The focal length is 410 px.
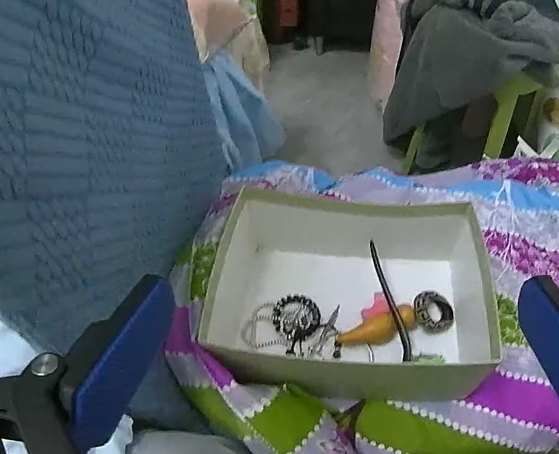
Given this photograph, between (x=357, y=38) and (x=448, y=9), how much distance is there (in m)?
0.851

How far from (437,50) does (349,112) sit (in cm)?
56.7

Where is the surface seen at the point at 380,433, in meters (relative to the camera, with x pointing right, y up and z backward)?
(0.087, -0.199, -0.346)

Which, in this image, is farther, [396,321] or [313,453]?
[396,321]

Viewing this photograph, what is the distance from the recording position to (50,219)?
0.703 feet

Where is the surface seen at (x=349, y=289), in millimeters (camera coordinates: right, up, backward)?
(76, -72, -455)

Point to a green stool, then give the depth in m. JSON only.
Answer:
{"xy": [510, 101], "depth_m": 0.760}

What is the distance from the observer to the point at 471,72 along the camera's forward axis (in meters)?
0.746

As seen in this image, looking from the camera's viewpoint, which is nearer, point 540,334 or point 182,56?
point 540,334

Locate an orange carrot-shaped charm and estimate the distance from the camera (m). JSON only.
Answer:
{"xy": [377, 331], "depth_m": 0.397}

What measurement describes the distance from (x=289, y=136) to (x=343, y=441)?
108.0cm

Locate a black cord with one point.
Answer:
(387,291)

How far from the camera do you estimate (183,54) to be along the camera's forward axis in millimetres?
378

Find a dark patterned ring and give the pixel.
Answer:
(434,311)

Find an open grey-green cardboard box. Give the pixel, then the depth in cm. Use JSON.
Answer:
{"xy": [351, 381], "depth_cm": 32.4}

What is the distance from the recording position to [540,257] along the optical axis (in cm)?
45.5

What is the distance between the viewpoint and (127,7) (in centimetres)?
27.4

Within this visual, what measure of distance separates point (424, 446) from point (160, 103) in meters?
0.397

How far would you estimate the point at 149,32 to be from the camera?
311 millimetres

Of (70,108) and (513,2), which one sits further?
(513,2)

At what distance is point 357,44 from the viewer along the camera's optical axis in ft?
5.341

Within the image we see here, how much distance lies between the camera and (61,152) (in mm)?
223
